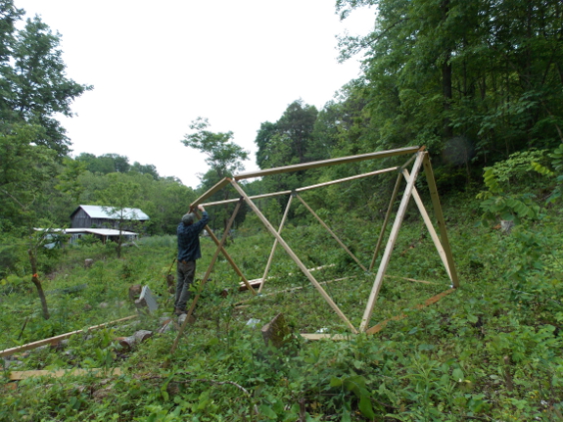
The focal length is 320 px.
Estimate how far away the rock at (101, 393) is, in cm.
284.6
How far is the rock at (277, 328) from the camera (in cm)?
299.2
